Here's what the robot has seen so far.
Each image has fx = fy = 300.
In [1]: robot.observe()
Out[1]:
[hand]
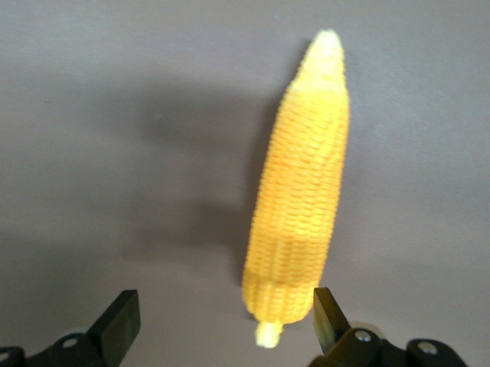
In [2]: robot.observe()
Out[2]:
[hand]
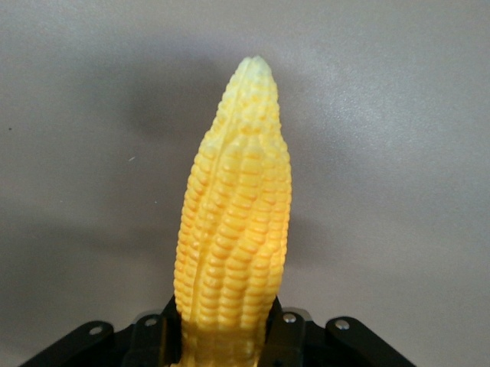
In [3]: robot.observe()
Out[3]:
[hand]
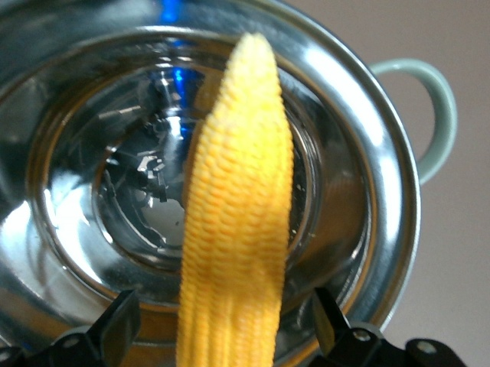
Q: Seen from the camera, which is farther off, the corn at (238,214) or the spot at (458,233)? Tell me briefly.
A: Probably the spot at (458,233).
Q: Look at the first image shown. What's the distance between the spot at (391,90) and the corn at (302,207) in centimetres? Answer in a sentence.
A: I get 10 cm.
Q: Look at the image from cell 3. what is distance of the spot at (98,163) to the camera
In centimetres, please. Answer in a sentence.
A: I'd estimate 22 cm.
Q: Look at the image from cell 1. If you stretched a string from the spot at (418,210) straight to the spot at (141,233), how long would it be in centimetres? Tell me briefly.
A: About 20 cm.
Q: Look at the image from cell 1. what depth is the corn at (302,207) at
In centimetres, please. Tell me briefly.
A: Estimated at 17 cm.
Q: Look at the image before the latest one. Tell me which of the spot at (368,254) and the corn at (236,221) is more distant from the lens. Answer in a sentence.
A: The spot at (368,254) is more distant.
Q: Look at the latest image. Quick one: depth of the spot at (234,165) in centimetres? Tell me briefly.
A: About 14 cm.
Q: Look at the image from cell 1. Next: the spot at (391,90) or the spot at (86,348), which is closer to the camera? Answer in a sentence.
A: That would be the spot at (86,348).
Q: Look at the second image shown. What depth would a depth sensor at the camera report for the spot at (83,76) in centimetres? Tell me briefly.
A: 17 cm.
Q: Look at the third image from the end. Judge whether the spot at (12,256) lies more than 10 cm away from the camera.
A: yes
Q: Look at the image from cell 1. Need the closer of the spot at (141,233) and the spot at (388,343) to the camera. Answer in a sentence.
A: The spot at (388,343) is nearer.
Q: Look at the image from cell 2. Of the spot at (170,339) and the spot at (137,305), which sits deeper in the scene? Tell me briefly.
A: Farther: the spot at (137,305)
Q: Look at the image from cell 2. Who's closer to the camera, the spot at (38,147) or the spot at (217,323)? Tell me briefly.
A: The spot at (217,323), I think.
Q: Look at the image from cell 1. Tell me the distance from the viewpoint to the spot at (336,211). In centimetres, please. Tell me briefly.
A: Looks like 21 cm.
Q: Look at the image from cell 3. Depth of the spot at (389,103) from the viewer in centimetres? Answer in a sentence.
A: Its depth is about 13 cm.
